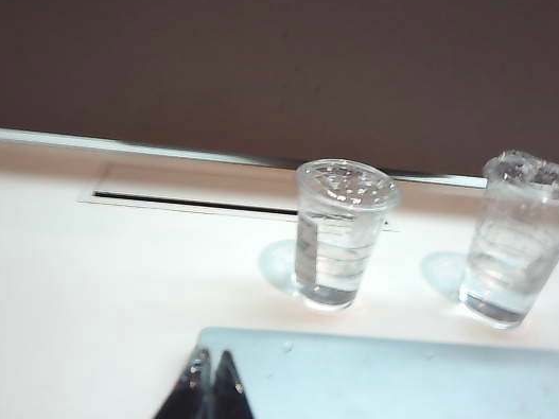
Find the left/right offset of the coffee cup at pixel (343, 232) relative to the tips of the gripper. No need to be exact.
right: 77 millimeters
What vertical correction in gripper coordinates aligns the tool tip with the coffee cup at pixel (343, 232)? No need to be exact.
down: 167 millimeters
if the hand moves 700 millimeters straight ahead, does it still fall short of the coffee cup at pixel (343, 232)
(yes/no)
no
